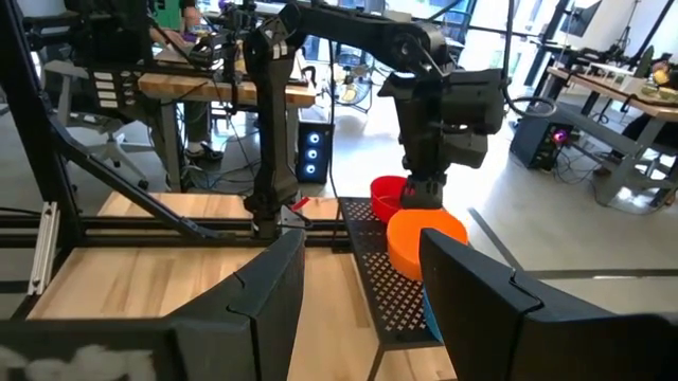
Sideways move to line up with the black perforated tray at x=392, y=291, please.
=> Right 6.8 centimeters.
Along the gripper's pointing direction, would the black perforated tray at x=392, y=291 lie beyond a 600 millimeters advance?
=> No.
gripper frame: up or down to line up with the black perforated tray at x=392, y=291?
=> Down.
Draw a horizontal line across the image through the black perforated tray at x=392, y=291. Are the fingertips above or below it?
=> Above.
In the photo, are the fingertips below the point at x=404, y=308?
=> No.
